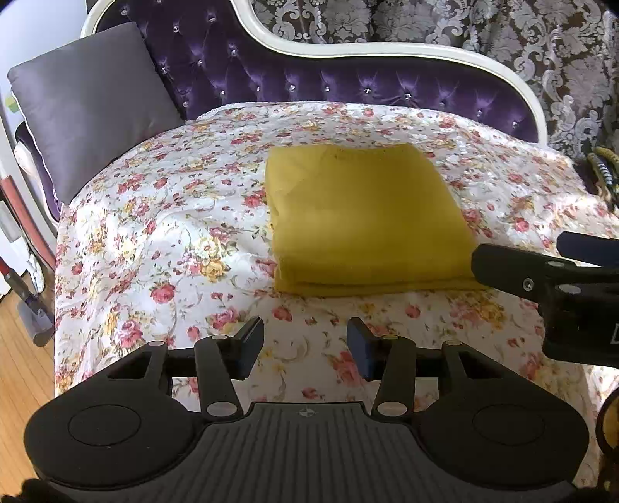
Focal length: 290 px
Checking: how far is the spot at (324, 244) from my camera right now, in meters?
0.238 m.
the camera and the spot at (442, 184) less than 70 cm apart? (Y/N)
Y.
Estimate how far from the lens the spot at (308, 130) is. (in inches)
19.3 in.
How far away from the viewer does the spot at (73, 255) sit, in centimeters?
35.1 cm.
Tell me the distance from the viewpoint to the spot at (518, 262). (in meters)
0.087 m.
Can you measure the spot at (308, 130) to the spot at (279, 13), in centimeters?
41.2 cm.
